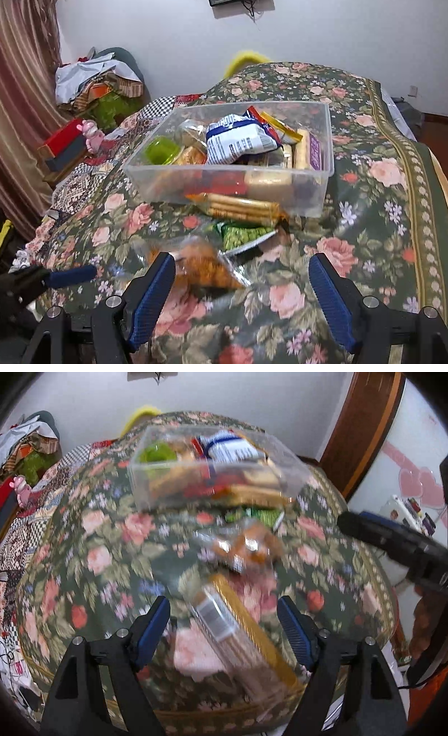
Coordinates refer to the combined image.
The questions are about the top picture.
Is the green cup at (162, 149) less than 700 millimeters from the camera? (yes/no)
Yes
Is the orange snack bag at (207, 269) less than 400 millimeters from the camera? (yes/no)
Yes
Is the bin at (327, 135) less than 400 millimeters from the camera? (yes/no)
Yes
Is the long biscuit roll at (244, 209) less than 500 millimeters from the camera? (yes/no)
Yes
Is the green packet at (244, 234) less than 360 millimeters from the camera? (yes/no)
Yes
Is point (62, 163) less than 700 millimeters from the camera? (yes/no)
No
